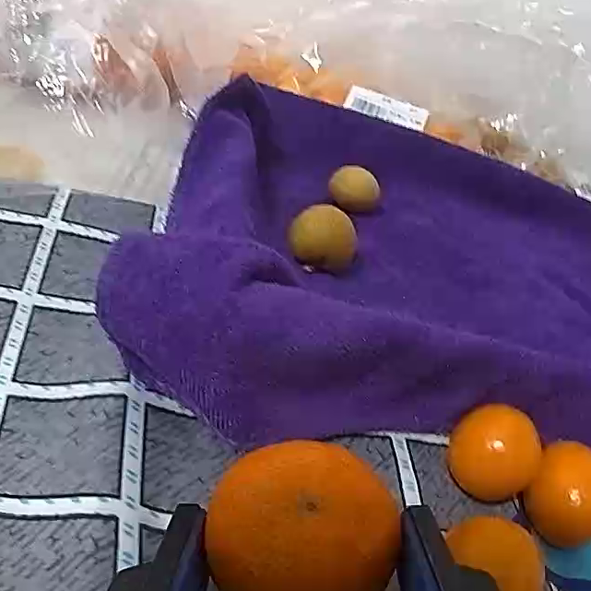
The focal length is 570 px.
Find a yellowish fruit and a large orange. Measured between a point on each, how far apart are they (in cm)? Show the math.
Yellowish fruit: pixel (324, 241), depth ≈ 21.9 cm
Large orange: pixel (303, 524), depth ≈ 10.3 cm
Difference in the image plane ≈ 8.1 cm
Depth difference = 21.9 − 10.3 = 11.6 cm
Total distance = √(difference in the image plane² + depth difference²) = √(8.1² + 11.6²) = 14.1 cm
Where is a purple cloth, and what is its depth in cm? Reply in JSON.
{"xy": [473, 295], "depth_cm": 25.9}
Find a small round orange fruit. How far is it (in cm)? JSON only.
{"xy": [493, 457], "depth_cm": 16.1}
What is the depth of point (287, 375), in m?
0.148
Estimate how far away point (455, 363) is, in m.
0.167
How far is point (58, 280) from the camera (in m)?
0.185
